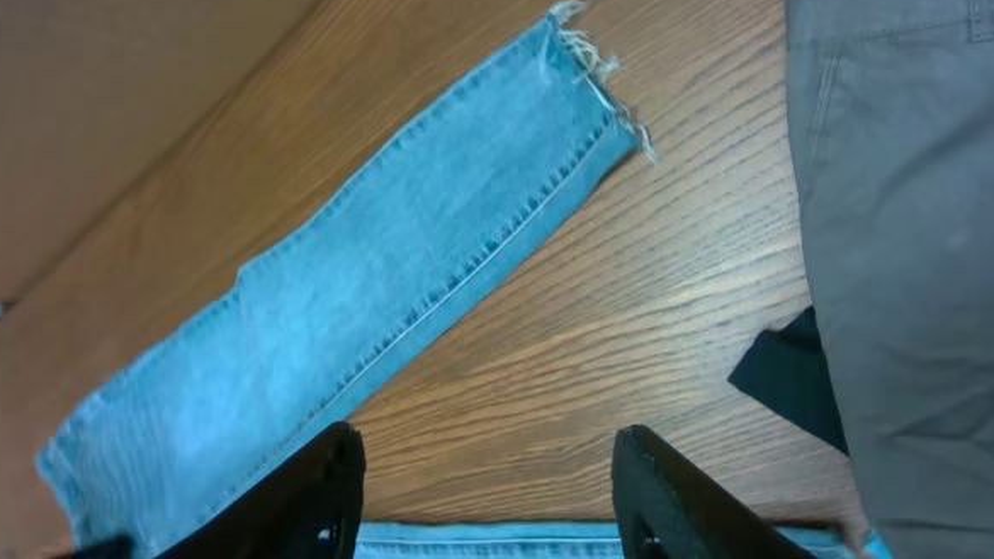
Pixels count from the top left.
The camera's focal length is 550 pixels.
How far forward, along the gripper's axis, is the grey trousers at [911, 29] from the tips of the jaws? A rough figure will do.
23 cm from the fingertips.
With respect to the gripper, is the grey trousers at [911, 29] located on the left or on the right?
Right.
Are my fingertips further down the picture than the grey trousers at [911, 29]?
Yes.
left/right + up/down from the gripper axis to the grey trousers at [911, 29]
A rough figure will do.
Move 22 cm right and 6 cm up.
